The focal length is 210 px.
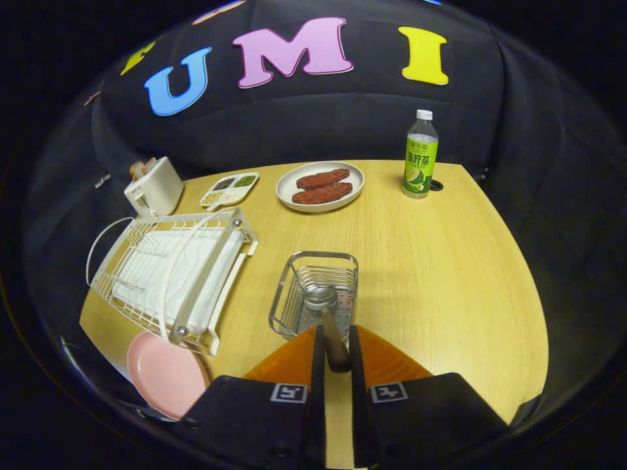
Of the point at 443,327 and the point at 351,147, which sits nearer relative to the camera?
the point at 443,327

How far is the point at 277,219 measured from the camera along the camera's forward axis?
17.02 inches

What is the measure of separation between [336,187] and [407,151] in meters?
0.17

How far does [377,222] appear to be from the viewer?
37.5cm

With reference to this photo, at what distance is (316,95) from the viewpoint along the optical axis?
20.25 inches

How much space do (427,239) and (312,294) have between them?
0.711 feet

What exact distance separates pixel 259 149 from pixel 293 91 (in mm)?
257

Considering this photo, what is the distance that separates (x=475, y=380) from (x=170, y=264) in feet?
1.87

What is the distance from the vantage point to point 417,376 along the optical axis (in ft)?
0.22

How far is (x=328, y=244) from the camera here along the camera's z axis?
35.6cm

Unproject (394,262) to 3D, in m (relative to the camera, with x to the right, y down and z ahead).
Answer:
(0.122, 0.048, 0.304)

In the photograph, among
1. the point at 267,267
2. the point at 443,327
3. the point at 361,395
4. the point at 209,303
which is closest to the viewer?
the point at 361,395

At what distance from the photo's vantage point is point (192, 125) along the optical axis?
583mm

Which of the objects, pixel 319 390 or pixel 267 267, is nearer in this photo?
pixel 319 390

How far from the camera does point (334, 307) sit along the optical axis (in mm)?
260

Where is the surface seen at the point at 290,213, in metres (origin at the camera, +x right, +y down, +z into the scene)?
(-0.047, -0.050, 0.438)

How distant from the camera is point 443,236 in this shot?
323 millimetres
